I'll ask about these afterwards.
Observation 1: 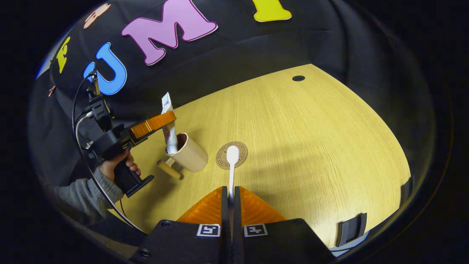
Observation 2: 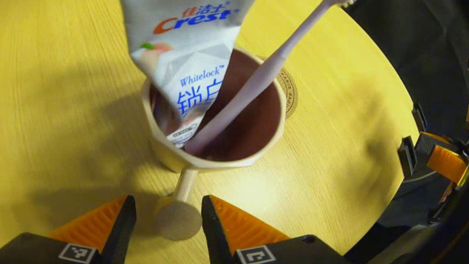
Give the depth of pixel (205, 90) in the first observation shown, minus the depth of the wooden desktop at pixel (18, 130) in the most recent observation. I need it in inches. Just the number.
21.4
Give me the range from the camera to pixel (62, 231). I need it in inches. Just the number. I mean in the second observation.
2.7
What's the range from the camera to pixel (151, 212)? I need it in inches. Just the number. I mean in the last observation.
6.7
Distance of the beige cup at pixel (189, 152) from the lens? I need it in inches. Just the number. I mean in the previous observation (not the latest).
12.5
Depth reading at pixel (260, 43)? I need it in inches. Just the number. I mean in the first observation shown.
18.4
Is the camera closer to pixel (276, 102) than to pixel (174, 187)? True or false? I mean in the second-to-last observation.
False.
